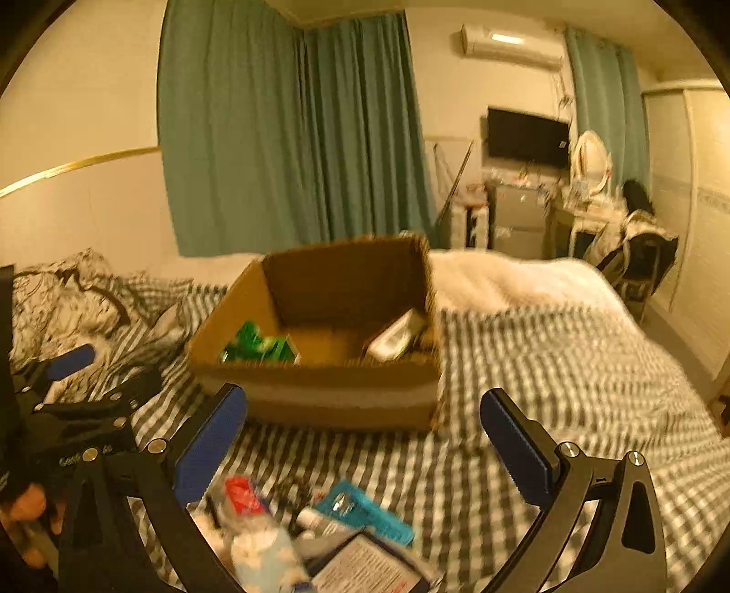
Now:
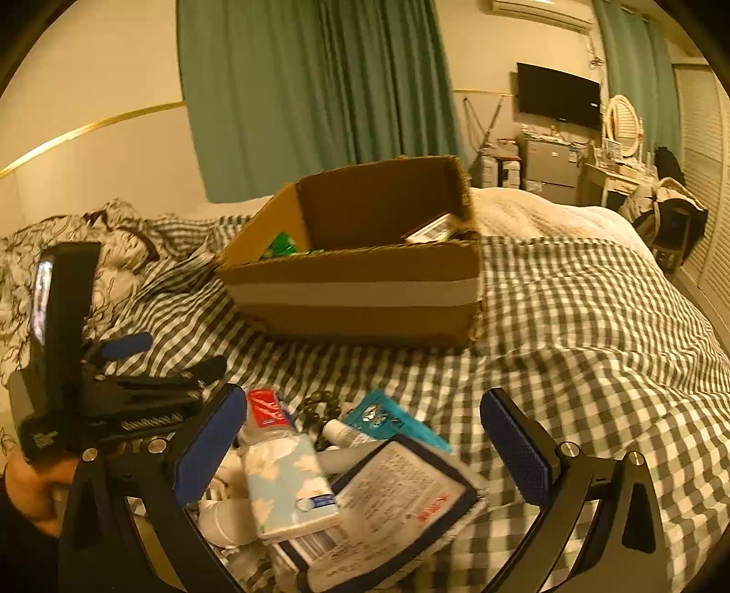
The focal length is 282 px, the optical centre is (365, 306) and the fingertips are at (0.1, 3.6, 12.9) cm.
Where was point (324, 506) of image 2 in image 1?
[303, 589]
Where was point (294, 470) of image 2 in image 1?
[276, 561]
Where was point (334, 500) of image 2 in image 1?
[311, 584]
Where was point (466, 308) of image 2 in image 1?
[427, 405]
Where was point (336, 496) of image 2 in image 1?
[313, 579]
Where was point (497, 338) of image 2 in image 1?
[459, 424]
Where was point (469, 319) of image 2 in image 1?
[430, 414]
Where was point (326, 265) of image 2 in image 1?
[292, 375]
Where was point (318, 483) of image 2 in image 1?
[297, 572]
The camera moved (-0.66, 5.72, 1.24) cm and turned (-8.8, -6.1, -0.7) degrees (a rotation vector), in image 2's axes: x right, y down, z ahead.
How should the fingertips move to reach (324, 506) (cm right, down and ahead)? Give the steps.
Match in image 1: (303, 589)
Lens distortion: too large to triangulate
Depth ~ 13.4 cm
Right of the camera ~ -2.4 cm
Down from the camera ~ 11.8 cm
Offset = (right, down, depth) - fingertips = (-2.4, 11.8, 13.4) - (0.1, 3.6, 12.9) = (-2.5, 8.2, 0.5) cm
Between the fingers? no
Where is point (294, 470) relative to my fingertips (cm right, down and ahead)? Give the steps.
Match in image 1: (276, 561)
Lens distortion: too large to triangulate
Depth ~ 15.6 cm
Right of the camera ~ -4.6 cm
Down from the camera ~ 10.7 cm
Offset = (right, down, depth) - fingertips = (-4.6, 10.7, 15.6) - (0.1, 3.6, 12.9) = (-4.7, 7.1, 2.7) cm
Between the fingers? no
